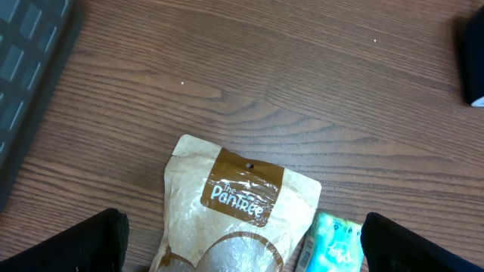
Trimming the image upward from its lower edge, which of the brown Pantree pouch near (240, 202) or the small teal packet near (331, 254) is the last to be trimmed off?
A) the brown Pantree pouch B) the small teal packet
A)

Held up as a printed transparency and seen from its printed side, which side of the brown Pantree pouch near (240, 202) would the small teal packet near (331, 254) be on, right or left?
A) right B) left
A)

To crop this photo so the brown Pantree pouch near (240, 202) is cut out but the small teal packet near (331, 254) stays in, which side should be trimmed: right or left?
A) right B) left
B)

